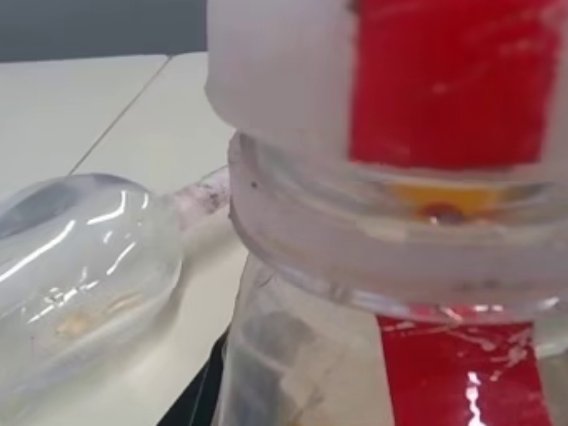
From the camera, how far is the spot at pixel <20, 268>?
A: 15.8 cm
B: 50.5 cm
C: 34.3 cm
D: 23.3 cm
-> D: 23.3 cm
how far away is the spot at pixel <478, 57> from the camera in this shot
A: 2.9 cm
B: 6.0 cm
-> B: 6.0 cm
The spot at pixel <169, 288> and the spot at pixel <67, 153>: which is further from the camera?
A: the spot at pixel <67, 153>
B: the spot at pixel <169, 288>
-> A: the spot at pixel <67, 153>
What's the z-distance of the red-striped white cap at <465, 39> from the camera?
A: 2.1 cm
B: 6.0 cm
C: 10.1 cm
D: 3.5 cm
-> B: 6.0 cm
